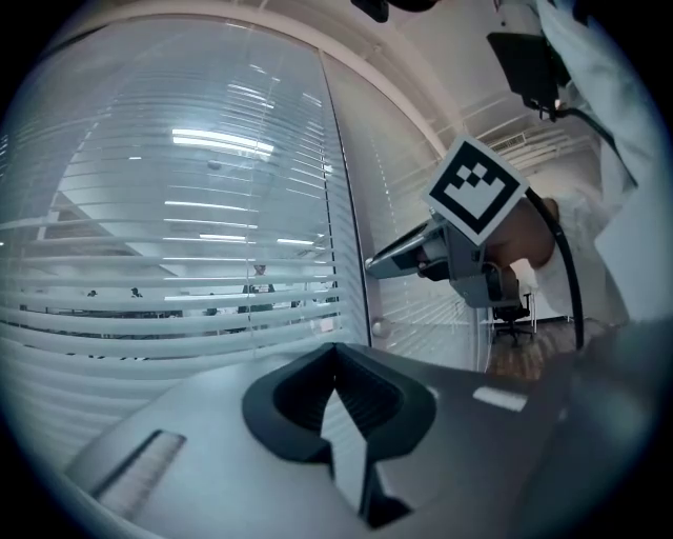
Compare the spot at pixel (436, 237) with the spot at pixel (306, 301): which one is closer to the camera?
the spot at pixel (436, 237)
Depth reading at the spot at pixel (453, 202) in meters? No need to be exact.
0.09 m
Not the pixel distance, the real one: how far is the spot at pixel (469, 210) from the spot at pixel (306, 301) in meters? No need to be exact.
0.19 m
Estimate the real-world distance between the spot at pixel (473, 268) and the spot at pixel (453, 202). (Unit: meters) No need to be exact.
0.06 m
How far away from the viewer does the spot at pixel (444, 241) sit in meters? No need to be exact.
0.12 m
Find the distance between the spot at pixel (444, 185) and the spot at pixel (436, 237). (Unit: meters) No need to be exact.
0.04 m
